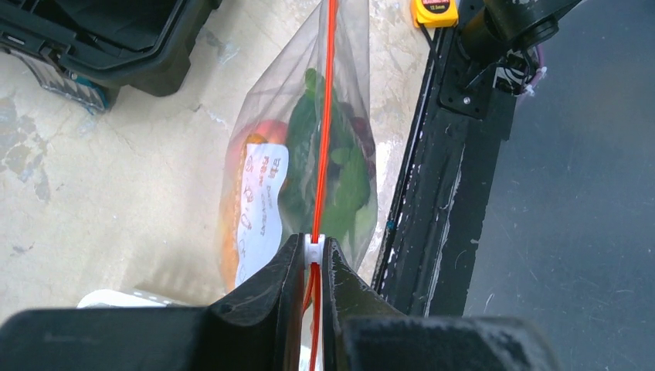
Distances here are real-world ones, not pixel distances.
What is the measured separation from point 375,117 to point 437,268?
0.205 meters

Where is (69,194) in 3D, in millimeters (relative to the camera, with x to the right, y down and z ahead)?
(-277, 8, 347)

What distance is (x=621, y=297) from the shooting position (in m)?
0.459

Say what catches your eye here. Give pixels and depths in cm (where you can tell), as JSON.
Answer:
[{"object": "zip-top bag", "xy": [349, 54]}, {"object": "small white slider", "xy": [313, 246], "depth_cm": 12.7}, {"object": "food", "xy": [347, 182]}, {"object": "yellow tape measure", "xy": [435, 10]}]

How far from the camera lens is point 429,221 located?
16.50 inches

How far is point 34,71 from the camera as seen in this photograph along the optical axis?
325 millimetres

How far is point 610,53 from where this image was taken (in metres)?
0.500

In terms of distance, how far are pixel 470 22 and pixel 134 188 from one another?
45.0cm

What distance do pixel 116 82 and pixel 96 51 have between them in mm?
27

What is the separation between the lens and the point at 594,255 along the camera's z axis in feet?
1.505

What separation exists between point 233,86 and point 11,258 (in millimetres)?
287

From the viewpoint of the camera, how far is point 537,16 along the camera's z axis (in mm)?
321

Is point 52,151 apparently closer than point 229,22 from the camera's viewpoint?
Yes

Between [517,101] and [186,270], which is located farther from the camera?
[517,101]

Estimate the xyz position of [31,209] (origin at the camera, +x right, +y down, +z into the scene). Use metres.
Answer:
(-0.310, 0.023, 0.339)

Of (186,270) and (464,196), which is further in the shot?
(464,196)

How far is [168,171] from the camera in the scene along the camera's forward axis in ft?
1.212

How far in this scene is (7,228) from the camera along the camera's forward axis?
334 millimetres
